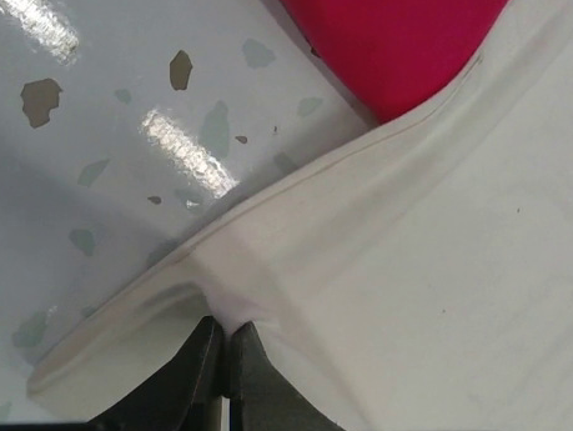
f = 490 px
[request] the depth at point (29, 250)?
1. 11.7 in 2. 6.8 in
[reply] 2
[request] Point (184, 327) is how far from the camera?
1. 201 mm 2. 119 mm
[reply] 1
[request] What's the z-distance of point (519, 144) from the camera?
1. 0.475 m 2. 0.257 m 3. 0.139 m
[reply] 2
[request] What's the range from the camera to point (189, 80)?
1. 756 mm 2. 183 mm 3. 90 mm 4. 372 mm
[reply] 2
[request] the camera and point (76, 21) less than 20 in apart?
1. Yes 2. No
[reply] 1
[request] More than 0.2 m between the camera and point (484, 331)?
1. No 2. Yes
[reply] 2
